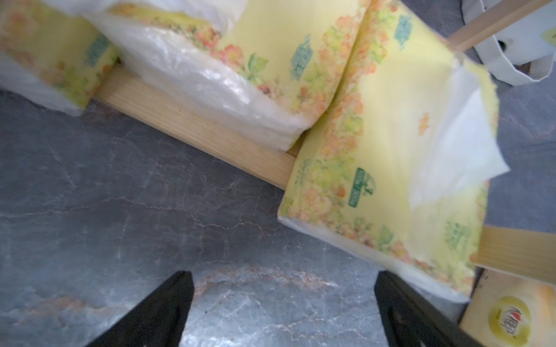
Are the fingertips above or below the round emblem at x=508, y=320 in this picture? Above
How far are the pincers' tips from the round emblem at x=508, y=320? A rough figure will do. About 219 millimeters
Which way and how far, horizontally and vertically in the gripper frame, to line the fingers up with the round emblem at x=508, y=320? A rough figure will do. Right by 196 millimeters; down by 94 millimeters
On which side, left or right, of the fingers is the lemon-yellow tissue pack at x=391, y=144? Right
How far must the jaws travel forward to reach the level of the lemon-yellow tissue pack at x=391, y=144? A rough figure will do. About 23 millimeters
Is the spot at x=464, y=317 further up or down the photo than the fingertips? Down
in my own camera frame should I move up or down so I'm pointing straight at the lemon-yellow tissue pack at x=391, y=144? Up
